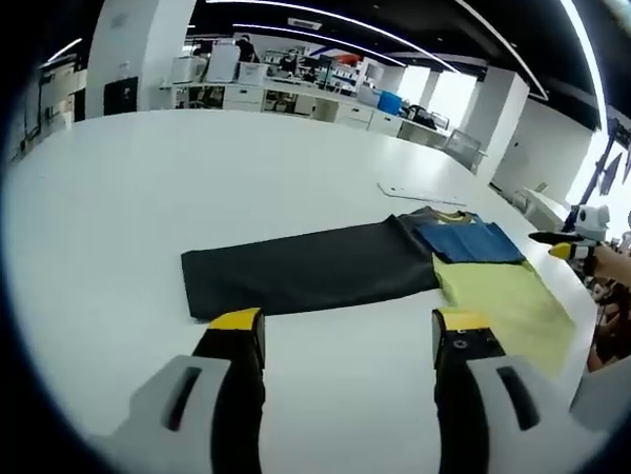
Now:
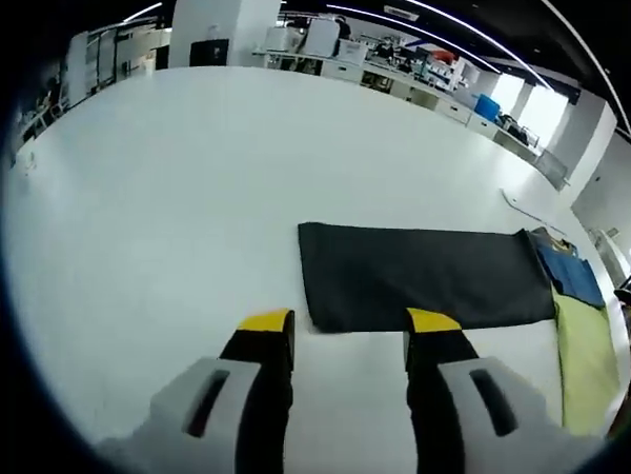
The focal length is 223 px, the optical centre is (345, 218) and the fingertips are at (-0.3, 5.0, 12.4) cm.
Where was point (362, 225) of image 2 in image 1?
[234, 244]
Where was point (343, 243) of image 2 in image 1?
[218, 262]
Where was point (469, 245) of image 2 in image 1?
[328, 242]
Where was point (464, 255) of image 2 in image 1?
[322, 251]
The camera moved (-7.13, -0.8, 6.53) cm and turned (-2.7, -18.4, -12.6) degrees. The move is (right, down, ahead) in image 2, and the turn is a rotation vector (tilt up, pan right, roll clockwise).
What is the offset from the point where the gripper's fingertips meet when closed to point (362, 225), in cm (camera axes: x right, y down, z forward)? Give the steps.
Match in image 1: (234, 244)
Lens distortion: too large to triangulate
Estimated depth ≈ 20.3 cm
Right of the camera = (x - centre x) · depth / focal length = (362 - 345) · 20.3 / 223 = 1.5 cm
Down from the camera = (y - centre y) · depth / focal length = (225 - 218) · 20.3 / 223 = 0.6 cm
Offset = (right, down, depth) - fingertips = (1.5, 0.6, 20.3) - (-0.3, 5.0, 12.4) = (1.8, -4.4, 7.9) cm
If I closed now, would that point be between the fingertips? no
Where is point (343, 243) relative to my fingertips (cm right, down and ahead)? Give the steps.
Match in image 1: (218, 262)
Lens distortion: too large to triangulate
Estimated depth ≈ 18.1 cm
Right of the camera = (x - centre x) · depth / focal length = (343 - 345) · 18.1 / 223 = -0.2 cm
Down from the camera = (y - centre y) · depth / focal length = (243 - 218) · 18.1 / 223 = 2.0 cm
Offset = (right, down, depth) - fingertips = (-0.2, 2.0, 18.1) - (-0.3, 5.0, 12.4) = (0.1, -3.0, 5.7) cm
If I closed now, would that point be between the fingertips? no
